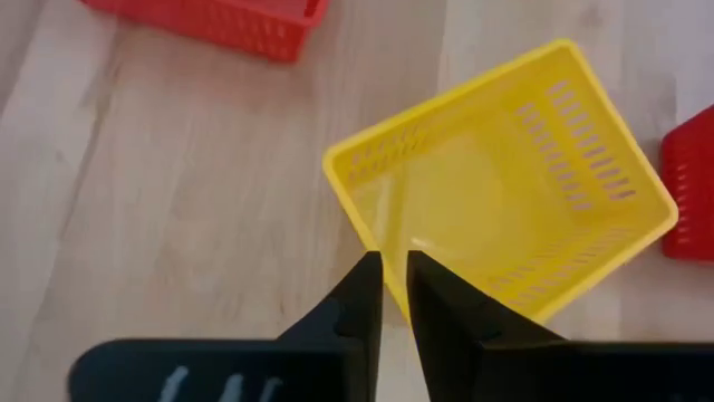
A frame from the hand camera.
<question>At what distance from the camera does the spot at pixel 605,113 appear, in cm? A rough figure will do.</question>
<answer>~19 cm</answer>
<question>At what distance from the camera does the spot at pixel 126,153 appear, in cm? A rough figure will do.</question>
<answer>~20 cm</answer>
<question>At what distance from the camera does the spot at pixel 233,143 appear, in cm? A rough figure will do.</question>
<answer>~21 cm</answer>
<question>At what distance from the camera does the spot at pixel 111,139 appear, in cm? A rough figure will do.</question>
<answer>~20 cm</answer>
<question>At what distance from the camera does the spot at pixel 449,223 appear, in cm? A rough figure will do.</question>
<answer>~22 cm</answer>
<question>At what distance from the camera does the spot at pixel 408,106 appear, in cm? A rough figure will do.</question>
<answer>~23 cm</answer>
